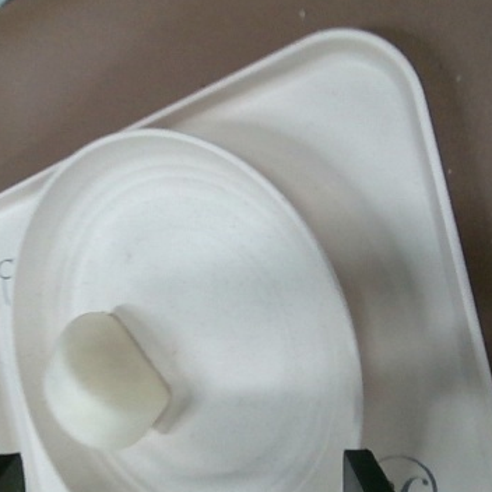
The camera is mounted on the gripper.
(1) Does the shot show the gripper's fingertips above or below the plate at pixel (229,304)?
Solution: below
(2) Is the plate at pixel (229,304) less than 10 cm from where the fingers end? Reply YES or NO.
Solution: YES
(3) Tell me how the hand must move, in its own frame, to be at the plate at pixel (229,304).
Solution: right by 1.6 cm; up by 3.3 cm; forward by 7.8 cm
